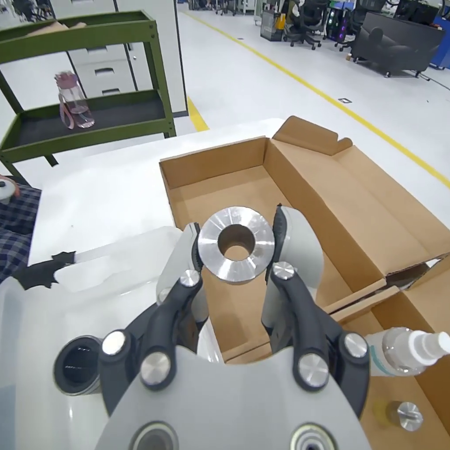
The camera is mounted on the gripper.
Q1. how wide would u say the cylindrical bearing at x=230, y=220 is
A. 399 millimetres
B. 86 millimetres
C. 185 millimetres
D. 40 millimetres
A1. D.

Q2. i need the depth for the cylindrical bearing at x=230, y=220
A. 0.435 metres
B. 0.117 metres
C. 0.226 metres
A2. B.

